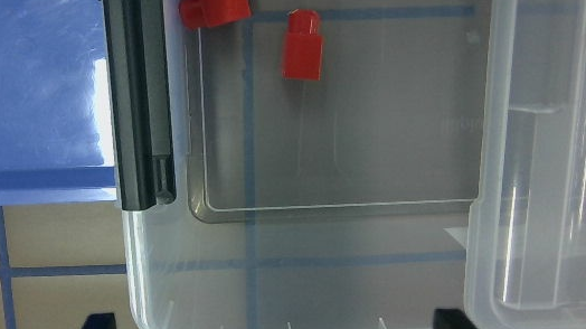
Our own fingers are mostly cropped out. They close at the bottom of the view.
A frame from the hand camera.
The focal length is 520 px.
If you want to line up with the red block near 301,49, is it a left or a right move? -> right
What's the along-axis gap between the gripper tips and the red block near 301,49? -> approx. 28.2 cm
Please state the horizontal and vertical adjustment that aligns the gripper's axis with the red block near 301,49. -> right: 4.4 cm, up: 9.8 cm
